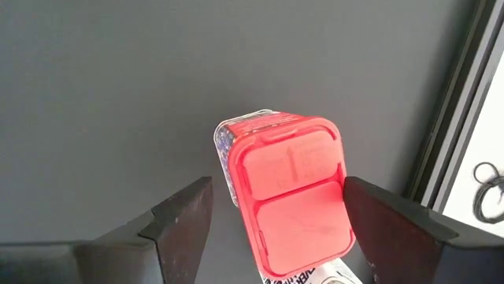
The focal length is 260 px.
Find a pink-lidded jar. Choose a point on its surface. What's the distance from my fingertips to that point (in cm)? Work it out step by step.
Where the fingertips would meet: pixel (278, 187), depth ≈ 10.9 cm
Pink-lidded jar: pixel (291, 200), depth ≈ 10.4 cm
Forward = object depth - fingertip depth = 10.4 - 10.9 = -0.5 cm
Right of the fingertips ≈ 0.5 cm
Down from the fingertips ≈ 0.5 cm
Straight-line distance = √(forward² + right² + down²) = √((-0.5)² + 0.5² + 0.5²) = 0.9 cm
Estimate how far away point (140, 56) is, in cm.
15.5
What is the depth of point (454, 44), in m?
0.203
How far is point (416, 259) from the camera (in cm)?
6.3
